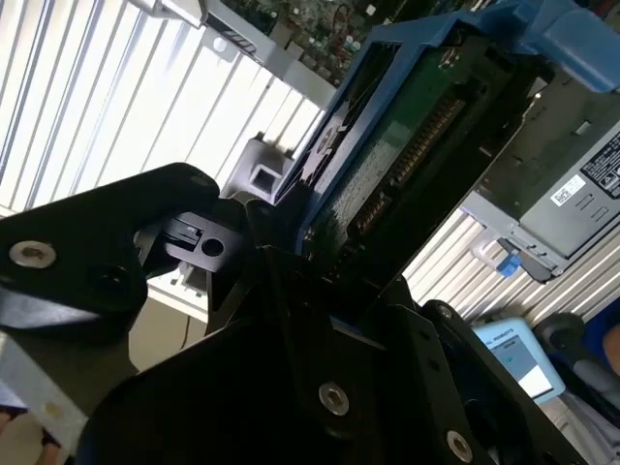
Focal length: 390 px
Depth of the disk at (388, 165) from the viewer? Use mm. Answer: Its depth is about 102 mm.
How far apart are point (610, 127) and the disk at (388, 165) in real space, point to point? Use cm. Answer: Straight line: 27.9 cm.
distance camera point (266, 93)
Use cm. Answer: It's roughly 42.8 cm from the lens.
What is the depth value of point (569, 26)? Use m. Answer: The camera is 0.075 m from point (569, 26).
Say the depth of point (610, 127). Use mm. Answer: I'd estimate 283 mm.
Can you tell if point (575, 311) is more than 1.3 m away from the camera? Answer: nope
